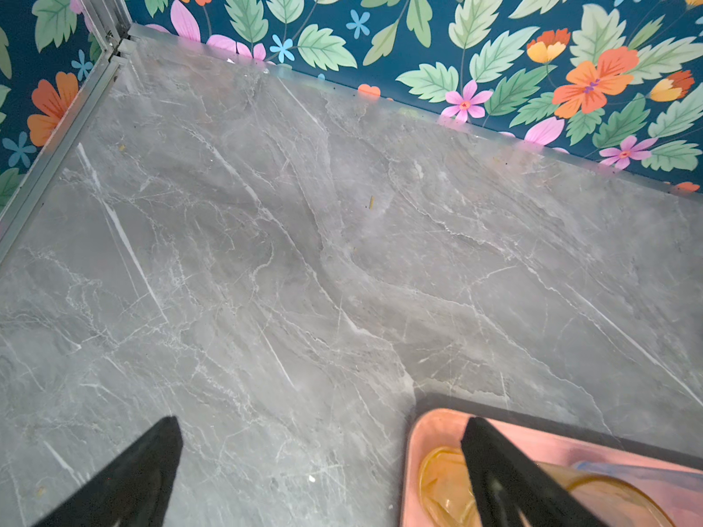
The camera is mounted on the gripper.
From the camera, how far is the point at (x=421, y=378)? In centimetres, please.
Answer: about 29.2 cm
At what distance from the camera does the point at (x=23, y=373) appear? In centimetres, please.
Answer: about 21.4 cm
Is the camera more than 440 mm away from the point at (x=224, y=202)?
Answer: no
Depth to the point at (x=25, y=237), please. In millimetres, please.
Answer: about 245 mm
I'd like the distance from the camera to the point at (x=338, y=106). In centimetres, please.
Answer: about 38.2 cm
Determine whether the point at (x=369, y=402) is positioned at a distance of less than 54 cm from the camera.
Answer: yes
